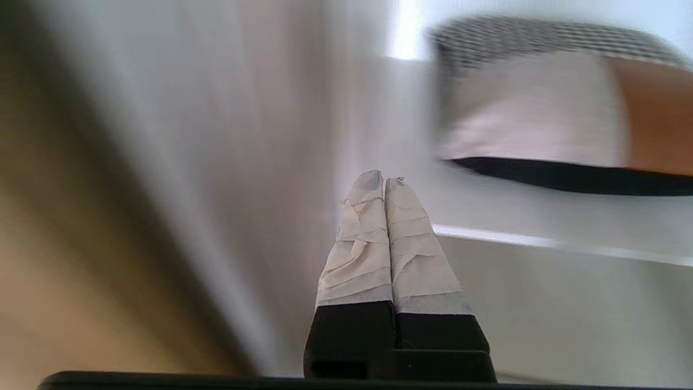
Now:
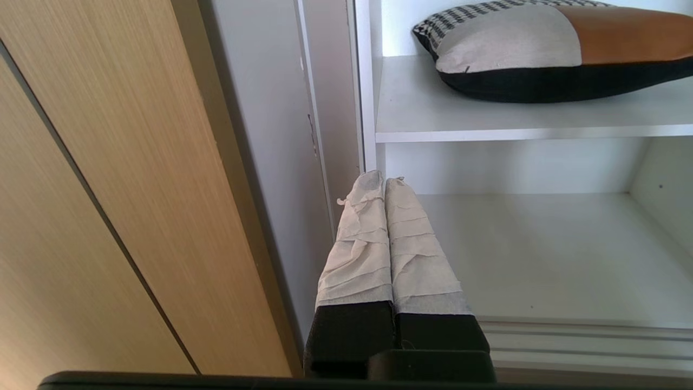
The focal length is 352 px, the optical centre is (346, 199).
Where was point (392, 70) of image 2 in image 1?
[400, 86]
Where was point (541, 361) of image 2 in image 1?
out of view
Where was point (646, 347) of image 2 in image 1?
out of view
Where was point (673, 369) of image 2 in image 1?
out of view
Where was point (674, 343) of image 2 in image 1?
out of view
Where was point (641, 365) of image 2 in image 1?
out of view
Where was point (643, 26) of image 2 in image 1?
out of view
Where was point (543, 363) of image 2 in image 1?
out of view
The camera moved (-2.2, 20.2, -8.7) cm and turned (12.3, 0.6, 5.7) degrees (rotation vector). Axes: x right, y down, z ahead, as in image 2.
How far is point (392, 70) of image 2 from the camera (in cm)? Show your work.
Same point in image 1: (400, 86)
Lens distortion: small
Without the rotation = (400, 86) rotated by (-12.3, -0.6, -5.7) degrees = (387, 161)
Parallax in y = 161 - 70 = 91 px
Pixels from centre = 161 - 199 = -38 px
Depth = (focal length * move down - pixels from centre * move ahead) / parallax = (352 * 20.2 - (-38) * (-8.7)) / 91 = (7110.4 - 330.6) / 91 = 6779.8 / 91 = 74.5 cm
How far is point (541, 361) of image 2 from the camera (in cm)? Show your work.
Same point in image 1: out of view, so can't triangulate
Estimated depth: about 72.0 cm
